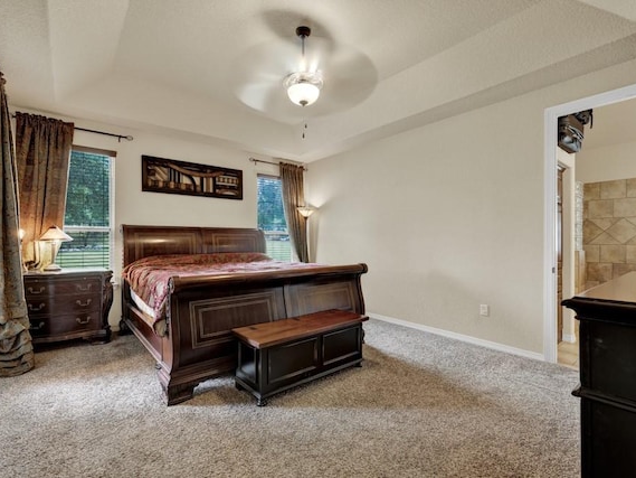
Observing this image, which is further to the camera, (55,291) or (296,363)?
(55,291)

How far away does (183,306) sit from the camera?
226cm

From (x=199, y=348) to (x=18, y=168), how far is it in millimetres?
2916

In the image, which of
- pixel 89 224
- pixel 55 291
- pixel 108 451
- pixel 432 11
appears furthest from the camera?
pixel 89 224

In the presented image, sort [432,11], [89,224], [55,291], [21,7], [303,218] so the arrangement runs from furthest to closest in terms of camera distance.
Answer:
[303,218]
[89,224]
[55,291]
[432,11]
[21,7]

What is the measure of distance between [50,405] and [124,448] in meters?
0.87

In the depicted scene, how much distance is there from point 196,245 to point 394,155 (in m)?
3.03

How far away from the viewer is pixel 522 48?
2781 mm

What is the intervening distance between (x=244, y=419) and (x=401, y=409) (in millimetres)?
1027

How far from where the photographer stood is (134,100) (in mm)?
3855

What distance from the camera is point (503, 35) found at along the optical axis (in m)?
2.85

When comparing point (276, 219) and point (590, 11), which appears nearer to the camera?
point (590, 11)

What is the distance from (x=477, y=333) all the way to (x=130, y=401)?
3.31 m

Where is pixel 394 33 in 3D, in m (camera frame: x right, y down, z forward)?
(0.70, -1.89, 2.97)

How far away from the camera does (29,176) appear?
135 inches

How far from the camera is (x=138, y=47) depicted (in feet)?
10.6

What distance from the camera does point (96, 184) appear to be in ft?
13.2

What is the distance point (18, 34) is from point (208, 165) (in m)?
2.60

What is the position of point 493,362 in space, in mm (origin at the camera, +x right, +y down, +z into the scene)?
(1622, 1138, 2985)

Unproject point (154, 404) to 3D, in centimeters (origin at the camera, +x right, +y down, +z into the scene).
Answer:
(-112, 113, 220)

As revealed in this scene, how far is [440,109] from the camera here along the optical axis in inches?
139

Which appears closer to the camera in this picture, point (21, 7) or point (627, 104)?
point (21, 7)

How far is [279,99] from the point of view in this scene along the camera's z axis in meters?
4.33
